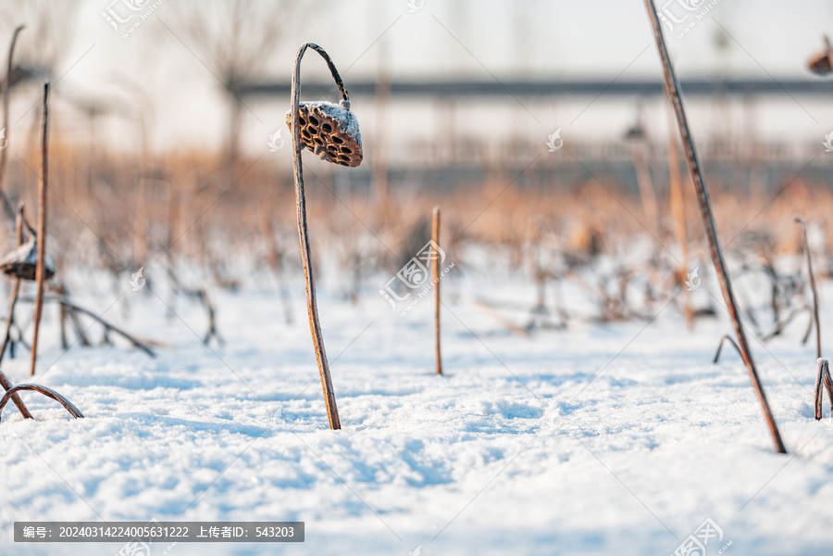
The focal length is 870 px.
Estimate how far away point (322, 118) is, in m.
0.944
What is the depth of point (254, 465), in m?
0.910
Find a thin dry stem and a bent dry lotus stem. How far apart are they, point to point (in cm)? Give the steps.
Thin dry stem: at (43, 232), depth ≈ 116.4 cm
Bent dry lotus stem: at (331, 154), depth ≈ 98.7 cm
Gap across the image ≈ 41.1 cm
Depth gap = 116.4 - 98.7 = 17.7 cm
Distance = sqrt(gap across the image^2 + depth gap^2) = sqrt(41.1^2 + 17.7^2) = 44.7 cm
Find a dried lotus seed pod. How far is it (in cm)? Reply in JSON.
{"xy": [329, 132], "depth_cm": 95.3}
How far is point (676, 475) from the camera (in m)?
0.848
